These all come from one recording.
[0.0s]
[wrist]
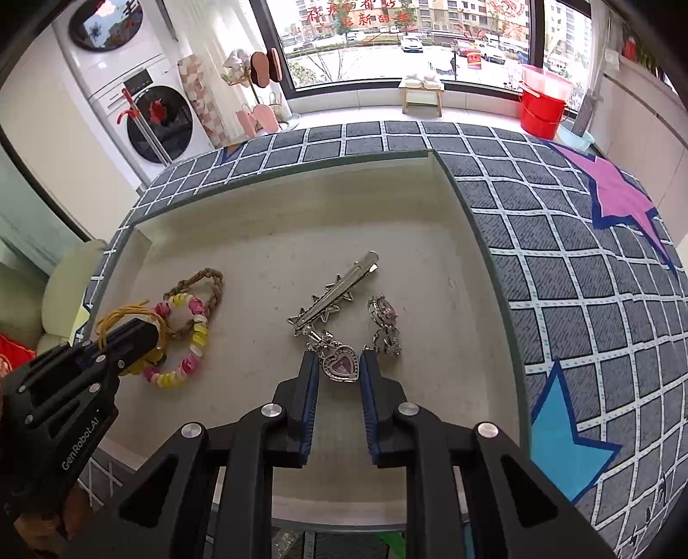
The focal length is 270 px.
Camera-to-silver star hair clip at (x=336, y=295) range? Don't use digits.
One hundred forty-five millimetres
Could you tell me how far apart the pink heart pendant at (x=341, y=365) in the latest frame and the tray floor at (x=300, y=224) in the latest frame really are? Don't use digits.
One hundred eight millimetres
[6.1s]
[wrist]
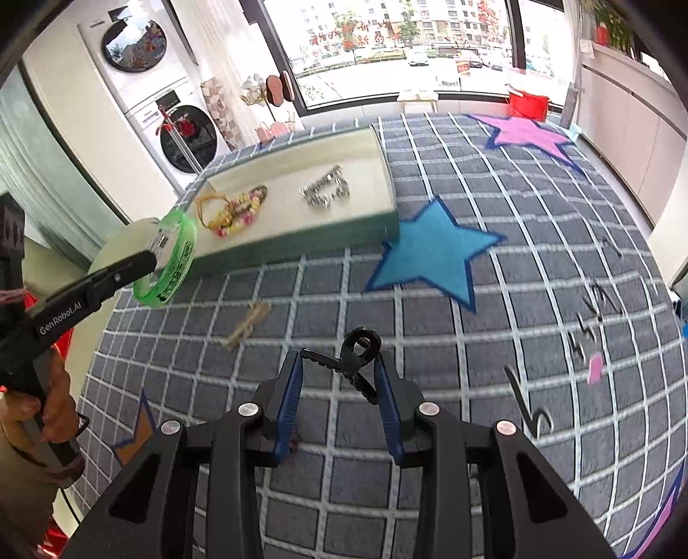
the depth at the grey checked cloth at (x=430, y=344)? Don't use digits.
One hundred seventy-two millimetres
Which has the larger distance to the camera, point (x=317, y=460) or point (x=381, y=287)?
Point (x=381, y=287)
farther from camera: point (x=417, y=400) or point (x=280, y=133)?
Point (x=280, y=133)
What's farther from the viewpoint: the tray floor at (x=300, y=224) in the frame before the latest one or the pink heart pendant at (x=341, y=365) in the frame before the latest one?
The tray floor
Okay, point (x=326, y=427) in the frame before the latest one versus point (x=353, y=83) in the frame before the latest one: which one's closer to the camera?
Point (x=326, y=427) in the frame before the latest one
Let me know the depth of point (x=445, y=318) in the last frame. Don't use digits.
One hundred seventy-nine millimetres
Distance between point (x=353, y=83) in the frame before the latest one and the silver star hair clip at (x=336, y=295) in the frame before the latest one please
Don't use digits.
One thousand eight hundred fifty-six millimetres
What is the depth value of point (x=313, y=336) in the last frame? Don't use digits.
Two hundred one millimetres
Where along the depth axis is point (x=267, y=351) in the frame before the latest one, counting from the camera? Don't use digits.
One hundred forty-four millimetres
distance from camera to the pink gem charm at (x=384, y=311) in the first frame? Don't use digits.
One hundred thirty millimetres
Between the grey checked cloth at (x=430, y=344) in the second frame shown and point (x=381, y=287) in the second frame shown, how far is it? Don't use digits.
Sixty-two millimetres
